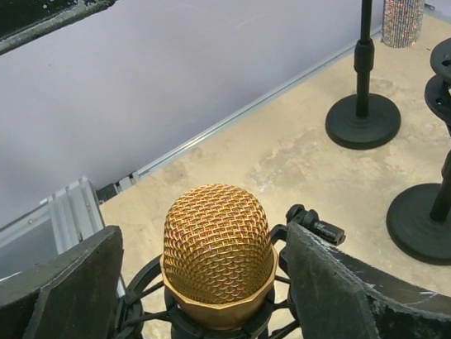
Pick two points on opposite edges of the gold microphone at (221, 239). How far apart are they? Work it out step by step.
Real size ≈ 6.1 cm
Edge pixels: (209, 328), (229, 185)
Apparent size = sqrt((229 - 209)^2 + (328 - 185)^2) = 144 px
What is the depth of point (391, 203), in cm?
46.7
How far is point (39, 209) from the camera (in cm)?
68.7
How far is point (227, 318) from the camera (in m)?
0.145
